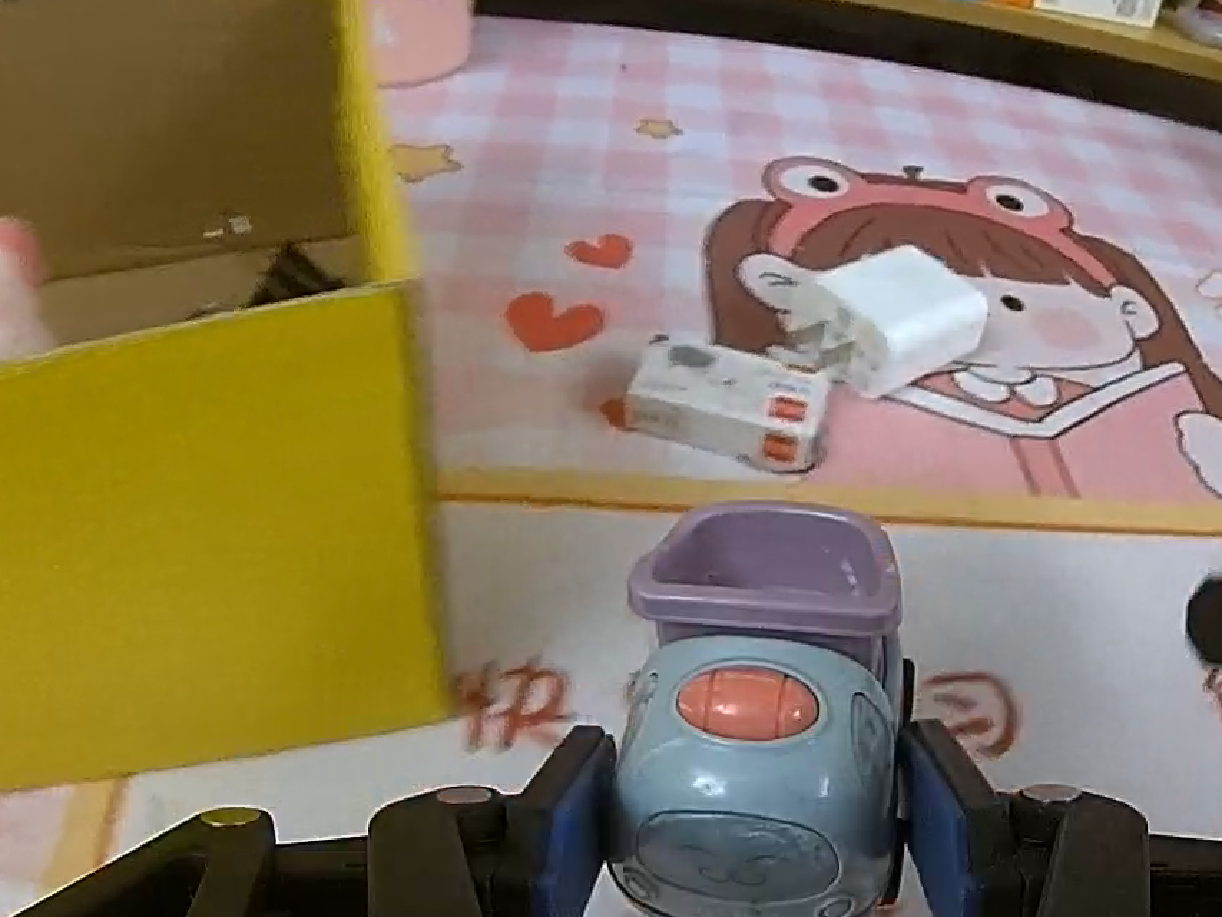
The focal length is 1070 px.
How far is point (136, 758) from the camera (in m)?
0.198
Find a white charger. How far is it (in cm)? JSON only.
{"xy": [906, 321], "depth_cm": 32.9}
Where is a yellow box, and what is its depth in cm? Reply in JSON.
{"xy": [46, 562], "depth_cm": 15.4}
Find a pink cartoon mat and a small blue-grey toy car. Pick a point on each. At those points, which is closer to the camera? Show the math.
Pink cartoon mat: pixel (1049, 175), depth ≈ 49.0 cm
Small blue-grey toy car: pixel (758, 777), depth ≈ 11.8 cm
Comparison: 11.8 < 49.0
Closer: small blue-grey toy car
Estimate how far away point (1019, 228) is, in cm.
44.3
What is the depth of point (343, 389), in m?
0.157
